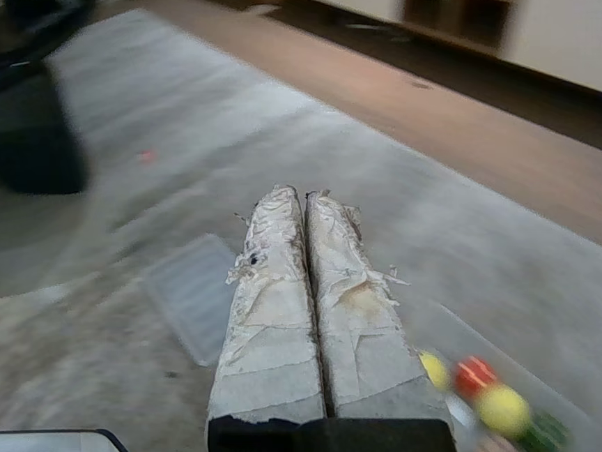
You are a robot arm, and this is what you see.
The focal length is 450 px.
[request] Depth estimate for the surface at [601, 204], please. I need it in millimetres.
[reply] Judging by eye, the surface at [601, 204] is 1023 mm from the camera.
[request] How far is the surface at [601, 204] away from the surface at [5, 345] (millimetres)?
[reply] The actual distance between the surface at [601, 204] and the surface at [5, 345] is close to 1269 mm.
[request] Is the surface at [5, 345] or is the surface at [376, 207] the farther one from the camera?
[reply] Between the surface at [5, 345] and the surface at [376, 207], the object deeper in the scene is the surface at [376, 207].
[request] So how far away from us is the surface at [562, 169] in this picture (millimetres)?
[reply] In camera coordinates, the surface at [562, 169] has a depth of 1108 mm.
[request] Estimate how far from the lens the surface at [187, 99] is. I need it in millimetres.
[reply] From the viewpoint of this photo, the surface at [187, 99] is 1414 mm away.
